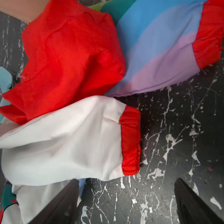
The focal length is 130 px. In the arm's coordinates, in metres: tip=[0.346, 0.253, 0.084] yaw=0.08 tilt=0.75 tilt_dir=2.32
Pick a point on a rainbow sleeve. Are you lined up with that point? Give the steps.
Rainbow sleeve: at (162, 48)
Spot straight below the gripper: (155, 163)
Gap right in the image: about 0.019 m
Gap up in the image: about 0.117 m
Image right, in the arm's axes = (cos(yaw), sin(yaw)) = (cos(0.08), sin(0.08)) = (0.997, 0.080)
Image up, in the arm's axes = (-sin(yaw), cos(yaw)) = (-0.080, 0.997)
Move = gap right * image right + gap up * image up = 0.019 * (0.997, 0.080) + 0.117 * (-0.080, 0.997) = (0.010, 0.118) m
New position = tip + move = (0.346, 0.253) + (0.010, 0.118) = (0.356, 0.371) m
Distance to move = sqrt(0.010^2 + 0.118^2) = 0.118 m
Lined up (within 0.02 m)? 0.118 >= 0.02, so no
